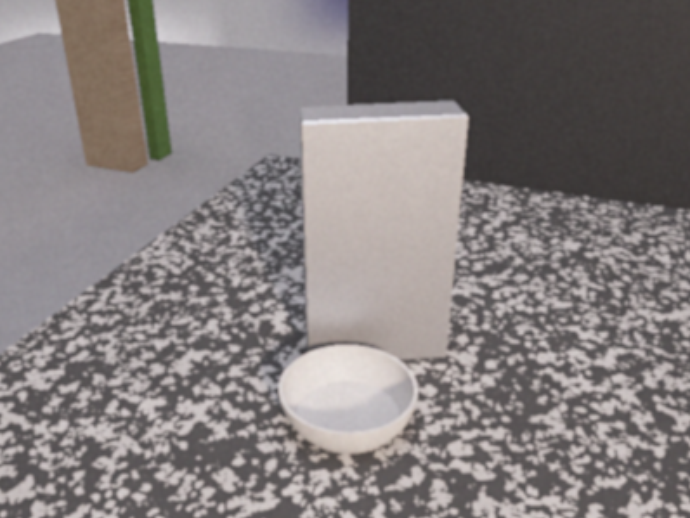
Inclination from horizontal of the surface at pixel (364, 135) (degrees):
90
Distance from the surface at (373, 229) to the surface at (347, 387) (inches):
3
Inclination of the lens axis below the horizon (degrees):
29
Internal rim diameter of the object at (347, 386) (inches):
2
